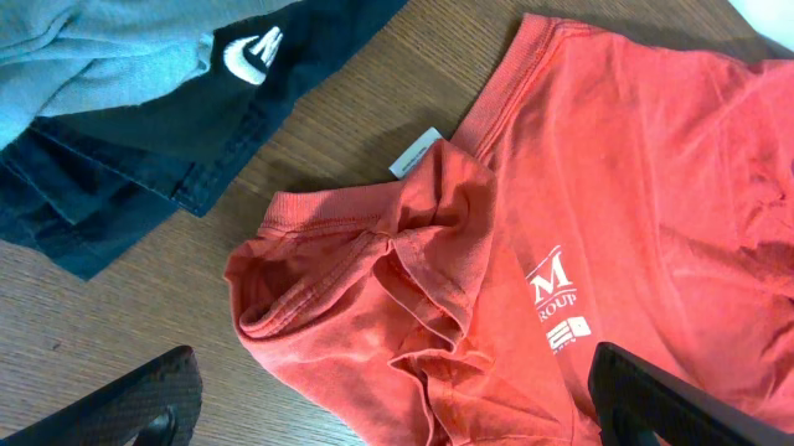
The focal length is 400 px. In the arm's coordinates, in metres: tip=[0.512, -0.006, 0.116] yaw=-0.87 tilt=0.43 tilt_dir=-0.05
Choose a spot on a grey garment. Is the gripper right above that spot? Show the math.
Grey garment: at (97, 55)
Going straight down, the gripper lands at: (332, 265)
Offset right in the image ≈ -0.073 m
Offset up in the image ≈ 0.078 m
Image right, in the arm's axes = (cos(yaw), sin(yaw)) = (cos(-0.87), sin(-0.87)) = (0.645, -0.764)
Image up, in the arm's axes = (-sin(yaw), cos(yaw)) = (0.764, 0.645)
Move = offset right * image right + offset up * image up = -0.073 * (0.645, -0.764) + 0.078 * (0.764, 0.645) = (0.013, 0.106) m
New position = tip + move = (0.512, -0.006) + (0.013, 0.106) = (0.525, 0.100) m
Length of the move = sqrt(0.013^2 + 0.106^2) = 0.107 m
Lined up (within 0.02 m)? 0.107 >= 0.02, so no
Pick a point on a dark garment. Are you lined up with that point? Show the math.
Dark garment: at (92, 191)
Going straight down, the gripper lands at: (332, 265)
Offset right in the image ≈ -0.094 m
Offset up in the image ≈ 0.036 m
Image right, in the arm's axes = (cos(yaw), sin(yaw)) = (cos(-0.87), sin(-0.87)) = (0.645, -0.764)
Image up, in the arm's axes = (-sin(yaw), cos(yaw)) = (0.764, 0.645)
Move = offset right * image right + offset up * image up = -0.094 * (0.645, -0.764) + 0.036 * (0.764, 0.645) = (-0.033, 0.095) m
New position = tip + move = (0.512, -0.006) + (-0.033, 0.095) = (0.479, 0.089) m
Length of the move = sqrt((-0.033)^2 + 0.095^2) = 0.101 m
Lined up (within 0.02 m)? 0.101 >= 0.02, so no
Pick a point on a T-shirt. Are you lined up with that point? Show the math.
T-shirt: at (579, 228)
Going straight down, the gripper lands at: (332, 265)
Offset right in the image ≈ 0.159 m
Offset up in the image ≈ 0.009 m
Image right, in the arm's axes = (cos(yaw), sin(yaw)) = (cos(-0.87), sin(-0.87)) = (0.645, -0.764)
Image up, in the arm's axes = (-sin(yaw), cos(yaw)) = (0.764, 0.645)
Move = offset right * image right + offset up * image up = 0.159 * (0.645, -0.764) + 0.009 * (0.764, 0.645) = (0.109, -0.116) m
New position = tip + move = (0.512, -0.006) + (0.109, -0.116) = (0.621, -0.122) m
Length of the move = sqrt(0.109^2 + (-0.116)^2) = 0.159 m
Lined up (within 0.02 m)? 0.159 >= 0.02, so no
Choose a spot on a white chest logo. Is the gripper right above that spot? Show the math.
White chest logo: at (243, 69)
Going straight down, the gripper lands at: (332, 265)
Offset right in the image ≈ -0.035 m
Offset up in the image ≈ 0.082 m
Image right, in the arm's axes = (cos(yaw), sin(yaw)) = (cos(-0.87), sin(-0.87)) = (0.645, -0.764)
Image up, in the arm's axes = (-sin(yaw), cos(yaw)) = (0.764, 0.645)
Move = offset right * image right + offset up * image up = -0.035 * (0.645, -0.764) + 0.082 * (0.764, 0.645) = (0.040, 0.080) m
New position = tip + move = (0.512, -0.006) + (0.040, 0.080) = (0.552, 0.074) m
Length of the move = sqrt(0.040^2 + 0.080^2) = 0.089 m
Lined up (within 0.02 m)? 0.089 >= 0.02, so no
